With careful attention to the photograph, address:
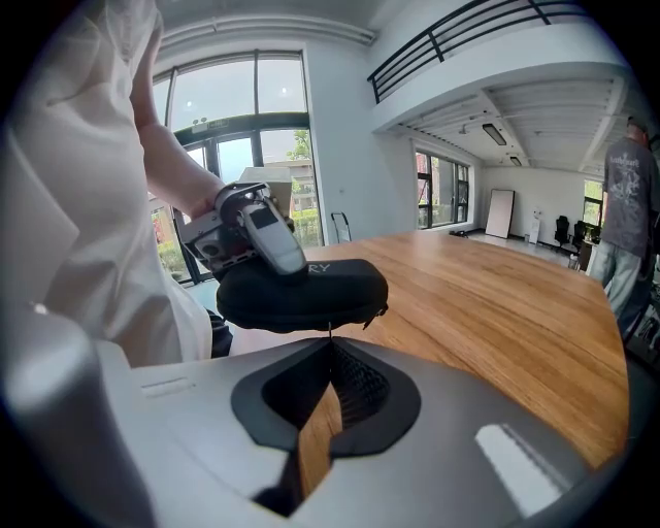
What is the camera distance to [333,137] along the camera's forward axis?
2176 mm

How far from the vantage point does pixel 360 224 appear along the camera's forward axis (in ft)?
8.958

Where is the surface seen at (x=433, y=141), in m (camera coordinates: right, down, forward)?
(2.383, -2.827, 2.729)

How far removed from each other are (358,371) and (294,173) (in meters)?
3.009

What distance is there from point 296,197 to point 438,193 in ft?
11.986

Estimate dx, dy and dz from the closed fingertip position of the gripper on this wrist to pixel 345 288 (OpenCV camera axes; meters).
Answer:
(0.017, -0.034, 0.005)

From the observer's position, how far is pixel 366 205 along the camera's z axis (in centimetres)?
267.5

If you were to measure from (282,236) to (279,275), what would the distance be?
32mm

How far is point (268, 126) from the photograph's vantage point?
6.651ft

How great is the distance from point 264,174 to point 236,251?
0.101 m

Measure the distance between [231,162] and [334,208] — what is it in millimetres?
1950

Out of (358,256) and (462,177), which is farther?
(462,177)

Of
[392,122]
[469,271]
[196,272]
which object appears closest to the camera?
[469,271]

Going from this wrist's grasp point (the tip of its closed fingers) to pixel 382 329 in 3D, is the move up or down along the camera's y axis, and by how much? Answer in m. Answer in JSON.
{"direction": "down", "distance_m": 0.055}

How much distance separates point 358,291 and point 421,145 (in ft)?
14.069

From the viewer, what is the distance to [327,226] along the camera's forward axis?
2.591 m

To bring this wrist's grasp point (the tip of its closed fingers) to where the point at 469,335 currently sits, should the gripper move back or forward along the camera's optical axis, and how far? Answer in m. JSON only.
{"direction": "forward", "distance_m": 0.073}

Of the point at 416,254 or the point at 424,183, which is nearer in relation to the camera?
the point at 416,254

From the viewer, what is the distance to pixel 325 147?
7.222 feet

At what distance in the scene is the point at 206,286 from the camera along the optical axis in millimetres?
2268

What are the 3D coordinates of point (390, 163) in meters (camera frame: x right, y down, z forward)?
(1.105, -1.876, 2.577)

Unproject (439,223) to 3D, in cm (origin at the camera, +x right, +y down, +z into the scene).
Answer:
(299.2, -107.5, 376.8)

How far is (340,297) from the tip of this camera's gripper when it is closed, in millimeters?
31

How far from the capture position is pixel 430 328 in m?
0.213

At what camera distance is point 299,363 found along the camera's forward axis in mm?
69

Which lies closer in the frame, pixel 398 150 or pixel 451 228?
pixel 398 150

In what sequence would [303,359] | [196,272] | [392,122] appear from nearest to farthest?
[303,359] < [392,122] < [196,272]
